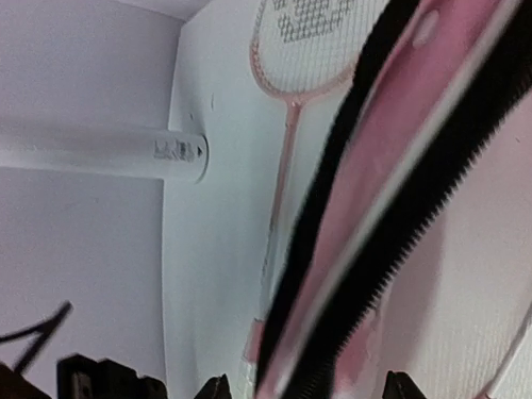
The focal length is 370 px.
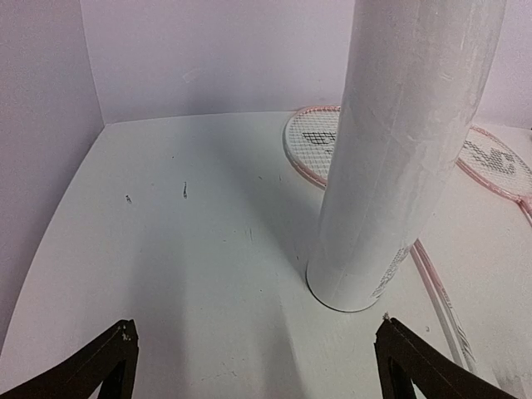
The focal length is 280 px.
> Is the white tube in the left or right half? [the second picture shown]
Right
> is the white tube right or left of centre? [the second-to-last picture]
Left
